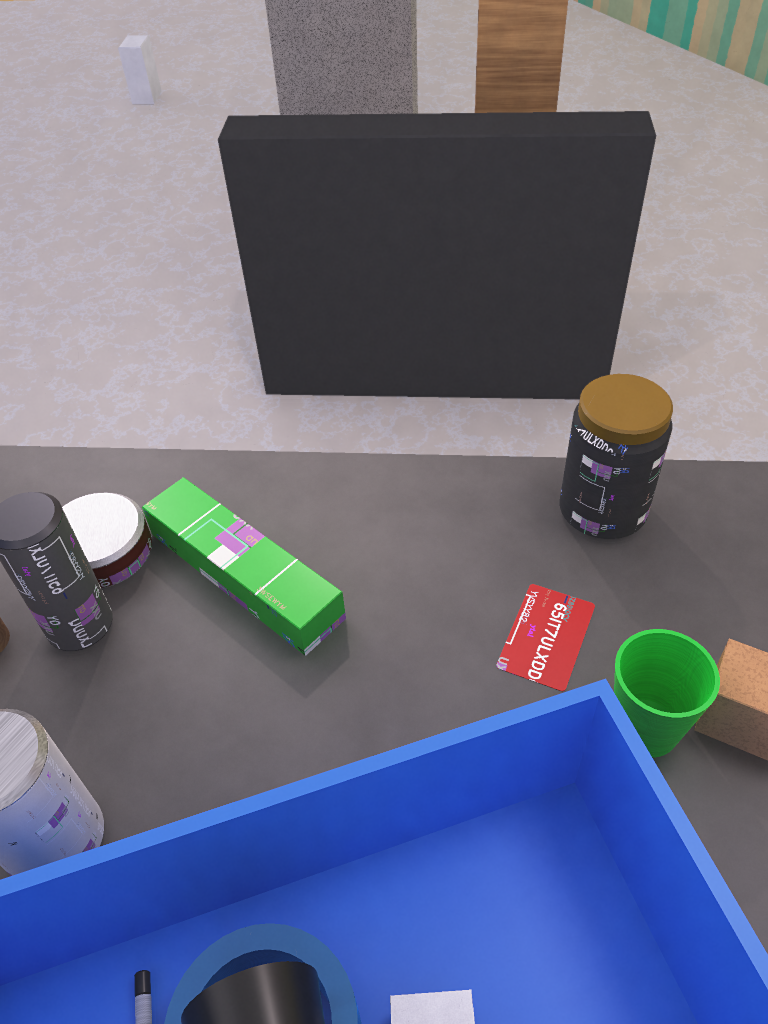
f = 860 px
From the card at (546, 637), how far is the can at (40, 799)? I need it in cm. Just the number. Answer: 37
For this image, determine the depth of the can at (40, 799). I need it in cm. Just the number. Answer: 49
I need the actual distance from the box at (246, 565) to the cup at (664, 685), not the on-screen one. I need it in cm. Just the number. Answer: 33
Find the distance between the spot at (417, 730) and the spot at (291, 18). I need it in cm. Just the number. Answer: 229
